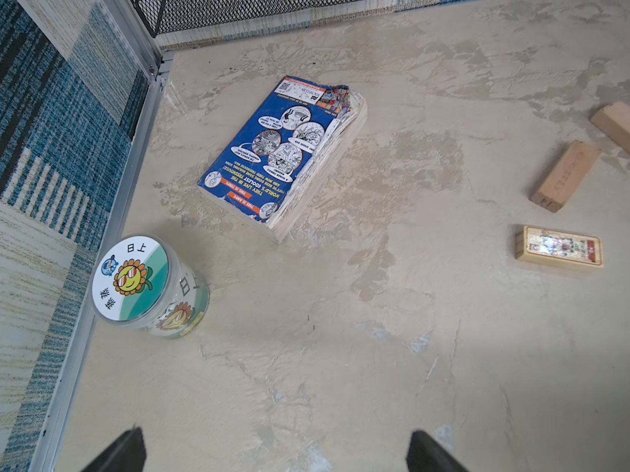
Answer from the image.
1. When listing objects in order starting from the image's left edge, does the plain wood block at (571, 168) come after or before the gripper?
After
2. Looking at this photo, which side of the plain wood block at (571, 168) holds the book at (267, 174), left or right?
Left
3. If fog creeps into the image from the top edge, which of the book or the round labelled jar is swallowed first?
The book
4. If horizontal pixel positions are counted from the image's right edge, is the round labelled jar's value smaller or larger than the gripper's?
Larger
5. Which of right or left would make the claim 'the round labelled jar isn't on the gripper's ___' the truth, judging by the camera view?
Right
